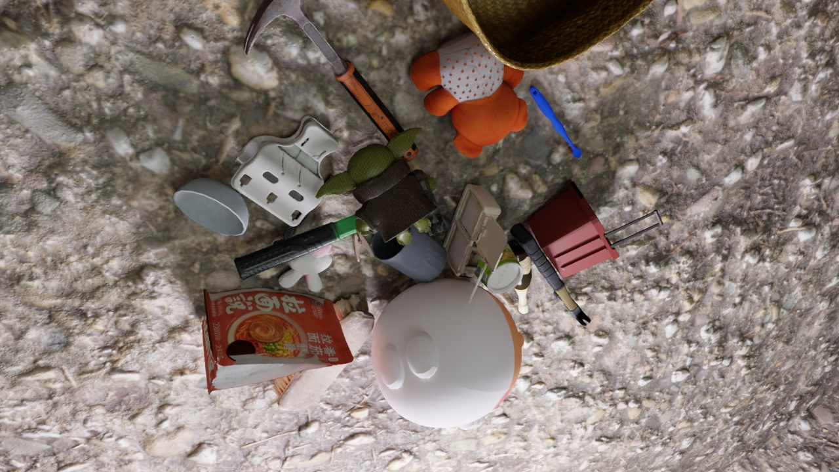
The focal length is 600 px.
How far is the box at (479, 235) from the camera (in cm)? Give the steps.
Opposite edges: (487, 190), (456, 276)
Physical span ≈ 15.1 cm
Apparent span = √((487 − 456)² + (276 − 190)²) = 91 px
Distance = focal length × physical span / apparent span = 600 × 15.1 / 91 = 99.6 cm
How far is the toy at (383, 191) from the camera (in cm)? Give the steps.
Opposite edges: (319, 197), (418, 170)
Physical span ≈ 15.1 cm
Apparent span = √((418 − 319)² + (197 − 170)²) = 103 px
Distance = focal length × physical span / apparent span = 600 × 15.1 / 103 = 88.0 cm
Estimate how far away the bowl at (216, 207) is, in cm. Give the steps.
Opposite edges: (174, 192), (246, 228)
Physical span ≈ 11.3 cm
Apparent span = √((246 − 174)² + (228 − 192)²) = 80 px
Distance = focal length × physical span / apparent span = 600 × 11.3 / 80 = 84.8 cm
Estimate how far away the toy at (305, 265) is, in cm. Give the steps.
Opposite edges: (278, 282), (332, 258)
Physical span ≈ 9.7 cm
Apparent span = √((332 − 278)² + (282 − 258)²) = 59 px
Distance = focal length × physical span / apparent span = 600 × 9.7 / 59 = 98.6 cm
